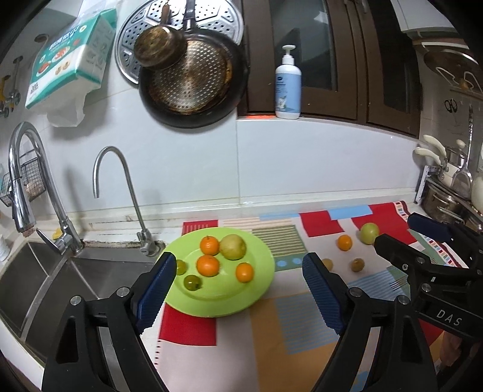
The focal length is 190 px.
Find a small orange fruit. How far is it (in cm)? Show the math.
Location: (207, 264)
Edges: (196, 265), (219, 265)
Apparent span = 219 − 196 = 23 px
True span ≈ 3.9 cm
Distance from the camera = focal length × true span ÷ apparent span = 190 × 3.9 ÷ 23 = 32.2 cm
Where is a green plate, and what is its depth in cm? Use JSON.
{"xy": [222, 295], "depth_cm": 27.2}
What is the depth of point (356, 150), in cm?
41.8
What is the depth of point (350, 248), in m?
0.353
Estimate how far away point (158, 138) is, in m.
0.367
